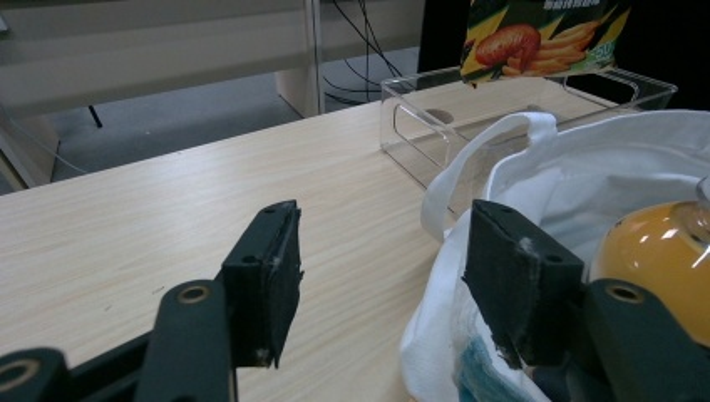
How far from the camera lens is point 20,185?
48.97 inches

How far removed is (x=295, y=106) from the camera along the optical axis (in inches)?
75.45

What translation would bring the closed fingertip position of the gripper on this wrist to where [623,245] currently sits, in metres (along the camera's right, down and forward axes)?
(0.083, 0.008, 0.011)

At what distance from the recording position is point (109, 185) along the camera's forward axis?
0.364 metres

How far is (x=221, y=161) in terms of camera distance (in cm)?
39.7

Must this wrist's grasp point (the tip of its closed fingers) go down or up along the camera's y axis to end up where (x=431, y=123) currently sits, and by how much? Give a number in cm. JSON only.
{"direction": "up", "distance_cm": 7.5}

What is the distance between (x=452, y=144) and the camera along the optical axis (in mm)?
291

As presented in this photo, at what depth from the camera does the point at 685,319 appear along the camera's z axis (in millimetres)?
105

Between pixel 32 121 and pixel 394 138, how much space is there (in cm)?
167.6

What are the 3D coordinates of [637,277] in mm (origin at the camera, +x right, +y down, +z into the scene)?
(91, 24, 117)

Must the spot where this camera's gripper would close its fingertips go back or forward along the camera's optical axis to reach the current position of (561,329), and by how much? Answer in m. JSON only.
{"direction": "back", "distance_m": 0.043}

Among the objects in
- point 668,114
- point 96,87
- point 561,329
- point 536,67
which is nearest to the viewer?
point 561,329

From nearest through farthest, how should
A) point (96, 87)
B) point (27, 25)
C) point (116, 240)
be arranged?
point (116, 240) → point (27, 25) → point (96, 87)

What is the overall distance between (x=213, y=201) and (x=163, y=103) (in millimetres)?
1963

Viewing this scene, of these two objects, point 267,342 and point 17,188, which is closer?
point 267,342

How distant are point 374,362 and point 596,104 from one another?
49.9 cm

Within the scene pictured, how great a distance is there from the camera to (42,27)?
1080 mm

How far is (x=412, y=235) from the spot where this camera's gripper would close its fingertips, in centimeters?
19.7

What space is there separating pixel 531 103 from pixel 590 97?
92mm

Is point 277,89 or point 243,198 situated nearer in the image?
point 243,198

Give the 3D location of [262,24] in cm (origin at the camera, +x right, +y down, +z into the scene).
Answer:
(-35.5, -67.8, 138.5)

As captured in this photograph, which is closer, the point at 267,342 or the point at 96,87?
the point at 267,342

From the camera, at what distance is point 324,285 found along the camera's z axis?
26.6 cm

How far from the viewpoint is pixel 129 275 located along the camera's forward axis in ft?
0.893

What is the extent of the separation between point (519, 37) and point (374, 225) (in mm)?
217

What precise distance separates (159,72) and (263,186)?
3.949 feet

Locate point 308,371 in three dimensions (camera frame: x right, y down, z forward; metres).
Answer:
(-0.027, 0.101, 0.217)
